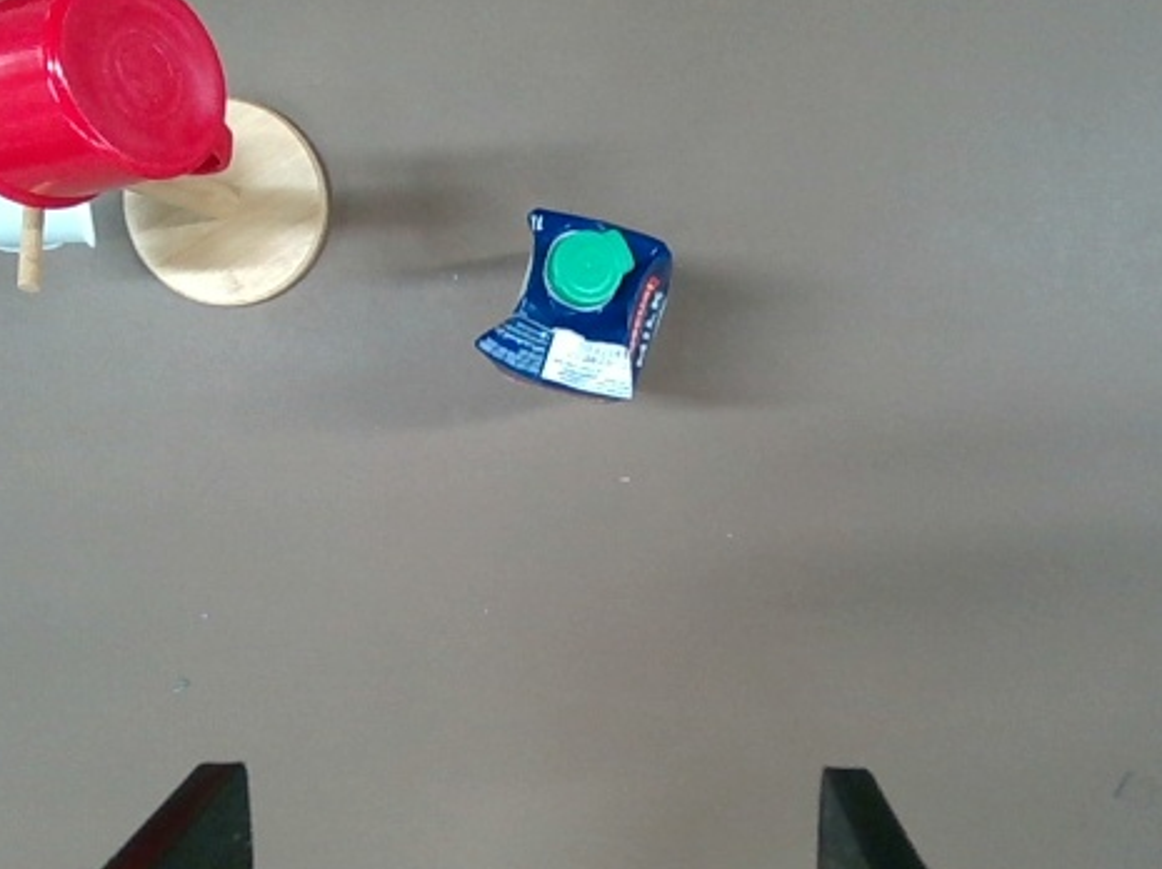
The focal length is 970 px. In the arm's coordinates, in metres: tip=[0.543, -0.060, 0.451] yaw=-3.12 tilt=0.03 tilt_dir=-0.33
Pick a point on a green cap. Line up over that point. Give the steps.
Green cap: pixel (590, 260)
Spot straight below the gripper: (598, 501)
Offset right in the picture: about 0.005 m
Offset up in the picture: about 0.126 m
Picture right, in the arm's axes = (cos(yaw), sin(yaw)) = (cos(-3.12), sin(-3.12)) = (-1.000, -0.022)
Picture up, in the arm's axes = (-sin(yaw), cos(yaw)) = (0.022, -1.000)
Move = offset right * picture right + offset up * picture up = 0.005 * (-1.000, -0.022) + 0.126 * (0.022, -1.000) = (-0.002, -0.126) m
New position = tip + move = (0.543, -0.060) + (-0.002, -0.126) = (0.541, -0.186) m
Length of the move = sqrt((-0.002)^2 + (-0.126)^2) = 0.126 m
Lined up already (within 0.02 m)? 0.126 >= 0.02, so no
